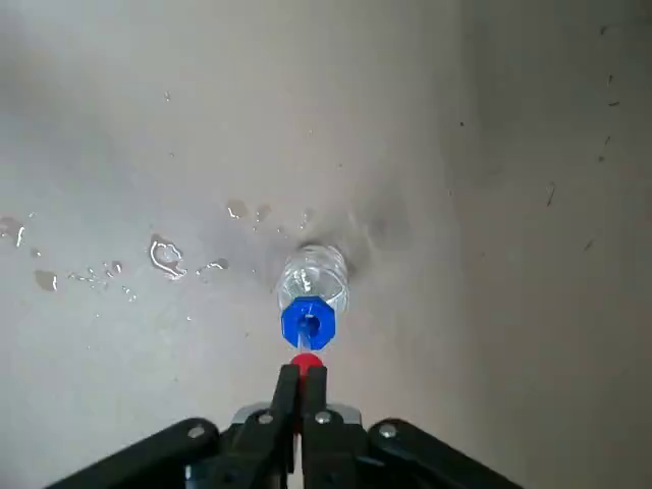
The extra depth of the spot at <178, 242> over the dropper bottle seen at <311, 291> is eighty-one millimetres.
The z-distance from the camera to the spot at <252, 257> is three hundred fifty-four millimetres.
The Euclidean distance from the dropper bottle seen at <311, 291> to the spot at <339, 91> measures one hundred sixty-three millimetres.
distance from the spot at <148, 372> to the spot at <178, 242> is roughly one hundred forty millimetres
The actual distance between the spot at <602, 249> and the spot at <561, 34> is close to one hundred eighty-one millimetres.
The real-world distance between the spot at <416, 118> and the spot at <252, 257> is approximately one hundred eighty-three millimetres.
